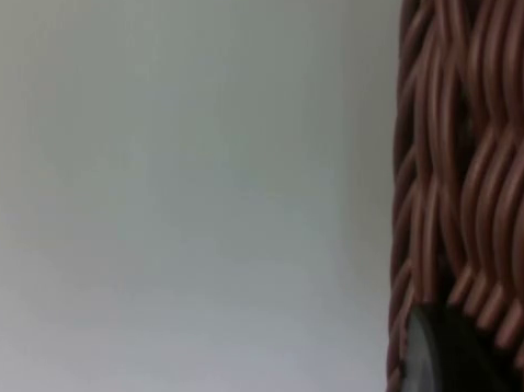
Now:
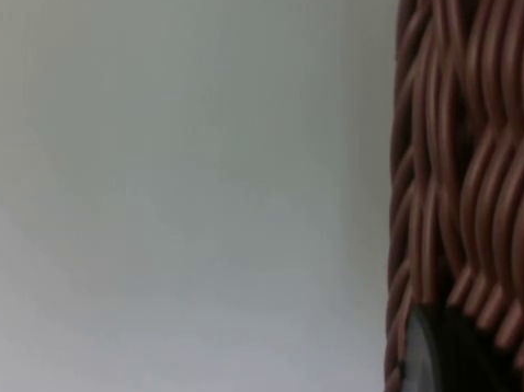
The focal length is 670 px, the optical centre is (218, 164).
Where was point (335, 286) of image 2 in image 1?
[327, 289]
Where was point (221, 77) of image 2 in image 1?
[214, 81]
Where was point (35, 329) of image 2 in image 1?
[27, 332]
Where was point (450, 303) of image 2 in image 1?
on the gripper
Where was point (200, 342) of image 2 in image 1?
[192, 345]
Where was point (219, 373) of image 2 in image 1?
[211, 377]
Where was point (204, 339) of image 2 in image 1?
[196, 343]
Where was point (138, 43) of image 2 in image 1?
[131, 47]
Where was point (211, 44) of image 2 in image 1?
[203, 48]
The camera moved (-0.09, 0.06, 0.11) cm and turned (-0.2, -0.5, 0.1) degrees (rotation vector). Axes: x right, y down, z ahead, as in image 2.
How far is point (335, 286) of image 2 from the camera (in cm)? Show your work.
Same point in image 1: (327, 289)
Lens distortion: small
With the camera's turn undone = (327, 289) rotated by (0.2, 0.5, -0.1) degrees = (333, 287)
Shift in x = 333 - 335 = -2 px, too small to triangulate
Estimated depth ≈ 30.6 cm
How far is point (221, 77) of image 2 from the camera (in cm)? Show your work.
Same point in image 1: (214, 81)
Lens distortion: small
With the camera's turn undone = (214, 81) rotated by (0.2, 0.5, -0.1) degrees = (220, 79)
Shift in y = 79 - 77 = 2 px, too small to triangulate
Estimated depth ≈ 27.9 cm
